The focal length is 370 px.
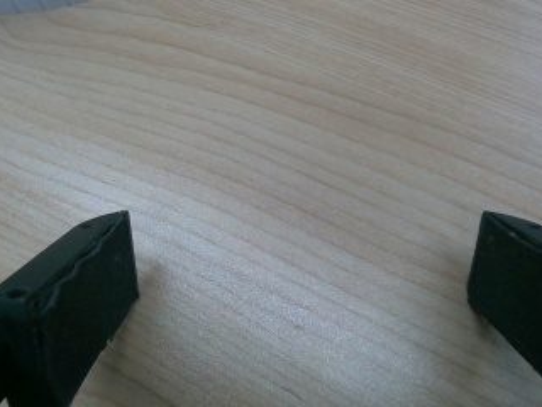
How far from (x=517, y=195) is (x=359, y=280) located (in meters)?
0.056

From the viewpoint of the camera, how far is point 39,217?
107mm

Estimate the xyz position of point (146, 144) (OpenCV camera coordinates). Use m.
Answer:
(-0.040, -0.019, 0.119)

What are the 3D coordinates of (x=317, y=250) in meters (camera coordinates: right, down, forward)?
(0.013, 0.013, 0.102)

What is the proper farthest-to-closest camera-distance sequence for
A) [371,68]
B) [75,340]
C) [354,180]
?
[371,68] > [354,180] > [75,340]

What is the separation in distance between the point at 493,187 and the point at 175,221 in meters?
0.096

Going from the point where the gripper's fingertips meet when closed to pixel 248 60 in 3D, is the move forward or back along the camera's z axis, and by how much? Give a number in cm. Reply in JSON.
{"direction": "forward", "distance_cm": 2.4}

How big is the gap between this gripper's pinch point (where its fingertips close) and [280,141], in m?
0.028

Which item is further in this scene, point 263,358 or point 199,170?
point 199,170

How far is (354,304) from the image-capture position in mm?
95

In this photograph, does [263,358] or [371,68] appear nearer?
[263,358]

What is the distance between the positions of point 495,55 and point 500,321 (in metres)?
0.106

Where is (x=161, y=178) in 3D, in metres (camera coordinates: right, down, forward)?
(-0.033, -0.008, 0.113)

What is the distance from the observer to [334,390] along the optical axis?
0.086 m

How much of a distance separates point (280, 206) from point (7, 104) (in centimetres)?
10.2

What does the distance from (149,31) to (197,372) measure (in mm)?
125

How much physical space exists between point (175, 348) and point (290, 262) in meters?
0.036

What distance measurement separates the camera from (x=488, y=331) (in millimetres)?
92

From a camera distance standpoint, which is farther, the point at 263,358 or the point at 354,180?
the point at 354,180

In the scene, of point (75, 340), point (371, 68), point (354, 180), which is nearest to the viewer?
point (75, 340)

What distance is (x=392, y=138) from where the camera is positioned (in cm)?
11.9

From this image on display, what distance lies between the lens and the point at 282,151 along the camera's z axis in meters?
0.117

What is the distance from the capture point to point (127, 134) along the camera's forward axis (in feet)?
0.396

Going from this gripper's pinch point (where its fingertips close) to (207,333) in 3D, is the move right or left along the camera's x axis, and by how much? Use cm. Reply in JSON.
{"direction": "left", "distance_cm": 2.5}

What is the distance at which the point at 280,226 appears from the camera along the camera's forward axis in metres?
0.105

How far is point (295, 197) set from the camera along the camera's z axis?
0.110 metres

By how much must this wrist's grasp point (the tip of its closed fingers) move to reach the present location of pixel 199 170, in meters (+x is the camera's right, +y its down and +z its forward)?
(-0.031, -0.017, 0.002)
